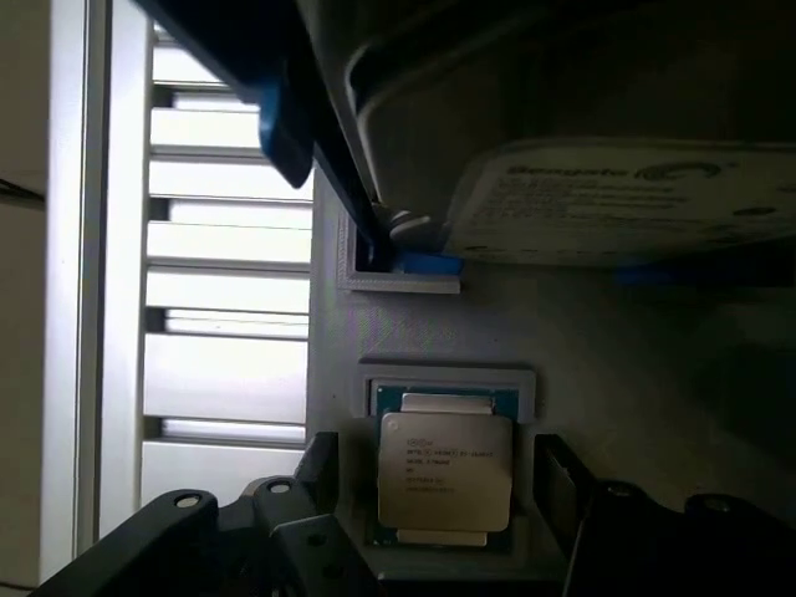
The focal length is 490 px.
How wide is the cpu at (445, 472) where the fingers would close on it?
42 mm
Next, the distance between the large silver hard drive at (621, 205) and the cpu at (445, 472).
108 mm
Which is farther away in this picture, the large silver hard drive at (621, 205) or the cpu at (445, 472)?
The cpu
